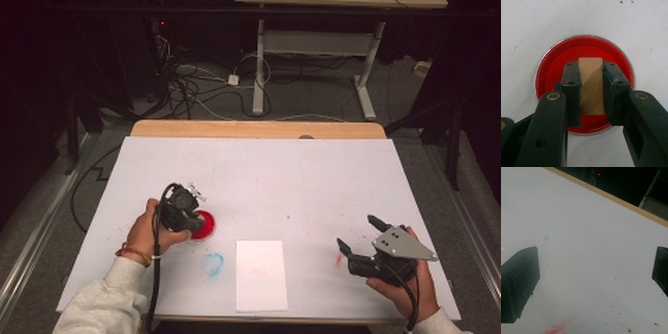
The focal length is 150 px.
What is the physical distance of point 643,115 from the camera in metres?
0.062

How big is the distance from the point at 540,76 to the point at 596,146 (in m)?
0.075

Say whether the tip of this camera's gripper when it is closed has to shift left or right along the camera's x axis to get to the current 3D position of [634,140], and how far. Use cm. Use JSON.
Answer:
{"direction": "right", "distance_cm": 2.1}

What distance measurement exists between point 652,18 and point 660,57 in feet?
0.118

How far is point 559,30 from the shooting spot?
0.136m

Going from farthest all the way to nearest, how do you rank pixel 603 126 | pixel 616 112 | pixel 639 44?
pixel 639 44, pixel 603 126, pixel 616 112

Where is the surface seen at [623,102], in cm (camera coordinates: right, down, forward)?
(2.0, 1.0, 8.0)

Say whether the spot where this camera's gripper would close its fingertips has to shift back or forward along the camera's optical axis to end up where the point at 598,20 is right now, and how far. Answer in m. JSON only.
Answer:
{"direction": "forward", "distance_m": 0.029}

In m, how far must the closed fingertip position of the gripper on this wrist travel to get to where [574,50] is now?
0.029

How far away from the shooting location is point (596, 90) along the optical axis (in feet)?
0.302

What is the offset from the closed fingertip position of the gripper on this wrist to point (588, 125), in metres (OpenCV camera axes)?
(0.000, 0.037, 0.007)

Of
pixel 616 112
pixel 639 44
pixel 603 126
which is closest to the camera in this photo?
pixel 616 112

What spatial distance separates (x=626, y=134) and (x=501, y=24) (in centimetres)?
14.1

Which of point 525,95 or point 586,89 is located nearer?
point 586,89

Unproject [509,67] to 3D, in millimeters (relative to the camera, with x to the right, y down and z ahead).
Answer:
(-67, -15, 134)

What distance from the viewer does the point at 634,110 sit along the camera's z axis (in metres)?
0.069

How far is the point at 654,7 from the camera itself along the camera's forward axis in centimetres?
13.7

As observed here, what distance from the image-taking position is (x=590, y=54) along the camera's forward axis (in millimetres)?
122

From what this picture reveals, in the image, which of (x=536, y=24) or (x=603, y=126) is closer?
(x=603, y=126)

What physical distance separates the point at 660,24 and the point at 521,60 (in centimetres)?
12.8

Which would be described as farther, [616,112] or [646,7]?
[646,7]

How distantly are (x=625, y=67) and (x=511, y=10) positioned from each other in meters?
0.116

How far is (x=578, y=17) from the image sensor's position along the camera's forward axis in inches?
5.39

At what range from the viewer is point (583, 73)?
0.090 metres

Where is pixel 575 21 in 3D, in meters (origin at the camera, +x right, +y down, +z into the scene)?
(-0.008, -0.056, 0.137)

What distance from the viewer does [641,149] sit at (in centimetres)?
6.2
